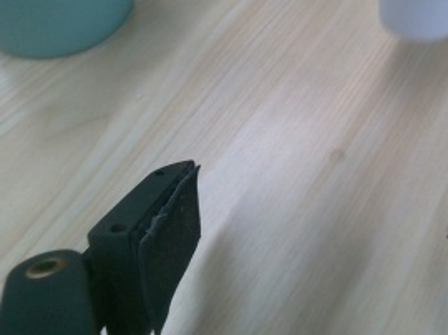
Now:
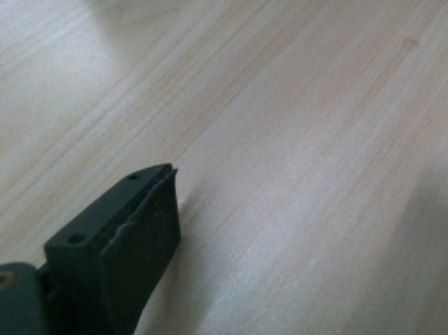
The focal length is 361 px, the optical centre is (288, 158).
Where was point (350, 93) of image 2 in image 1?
[275, 216]
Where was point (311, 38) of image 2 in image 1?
[241, 151]
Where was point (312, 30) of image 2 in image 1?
[243, 140]
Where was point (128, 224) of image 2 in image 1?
on the gripper
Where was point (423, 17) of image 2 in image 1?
[353, 123]
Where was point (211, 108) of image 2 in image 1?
hidden
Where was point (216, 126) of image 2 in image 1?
hidden
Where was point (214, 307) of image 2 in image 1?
out of view
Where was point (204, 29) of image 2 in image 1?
[135, 139]
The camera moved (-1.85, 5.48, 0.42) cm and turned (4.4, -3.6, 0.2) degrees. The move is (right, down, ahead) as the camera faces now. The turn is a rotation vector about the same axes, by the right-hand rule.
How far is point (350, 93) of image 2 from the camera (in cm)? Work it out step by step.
Match in image 1: (275, 216)
Lens distortion: small
With the camera's turn undone = (275, 216) rotated by (-4.4, 3.6, -0.2) degrees = (298, 245)
Parallax in y = 245 - 93 = 152 px
Pixels from centre = 245 - 158 = 87 px
Depth = (focal length · move down - pixels from centre · move ahead) / parallax = (361 · 5.48 - 87 · 0.42) / 152 = (1978.28 - 36.54) / 152 = 1941.74 / 152 = 12.8 cm
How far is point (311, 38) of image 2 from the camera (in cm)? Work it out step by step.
Match in image 1: (241, 151)
Lens distortion: small
With the camera's turn undone = (241, 151) rotated by (-4.4, 3.6, -0.2) degrees = (264, 179)
Parallax in y = 179 - 38 = 141 px
Pixels from centre = 179 - 158 = 21 px
Depth = (focal length · move down - pixels from centre · move ahead) / parallax = (361 · 5.48 - 21 · 0.42) / 141 = (1978.28 - 8.82) / 141 = 1969.46 / 141 = 14.0 cm
